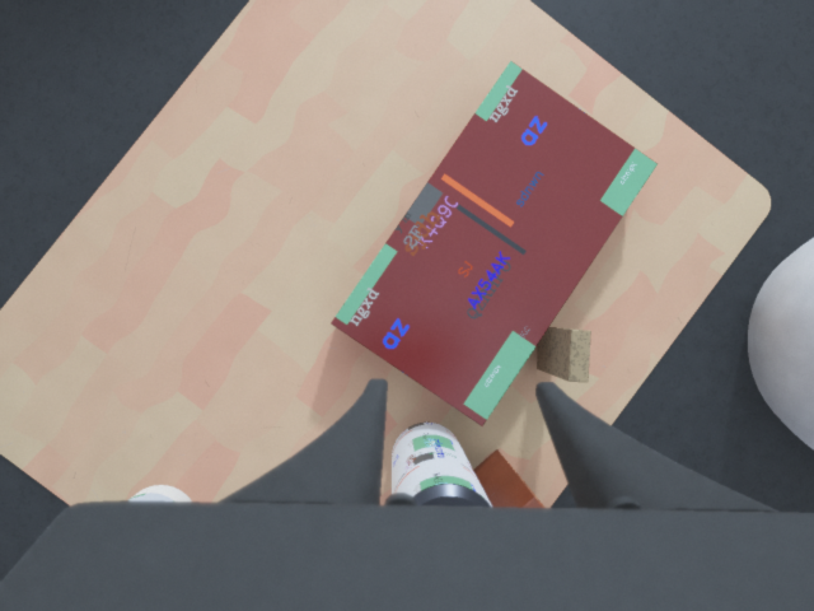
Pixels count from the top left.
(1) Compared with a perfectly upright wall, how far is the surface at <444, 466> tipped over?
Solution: about 0 deg
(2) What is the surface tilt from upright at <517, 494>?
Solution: about 0 deg
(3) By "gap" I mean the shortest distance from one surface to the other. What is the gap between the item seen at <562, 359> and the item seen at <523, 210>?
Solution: about 0.2 inches
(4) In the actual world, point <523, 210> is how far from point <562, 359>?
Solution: about 4.1 inches
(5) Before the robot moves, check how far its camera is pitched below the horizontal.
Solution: about 88 deg
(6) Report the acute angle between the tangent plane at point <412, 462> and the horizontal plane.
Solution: about 90 deg
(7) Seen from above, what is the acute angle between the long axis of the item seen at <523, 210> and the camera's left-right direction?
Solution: about 56 deg
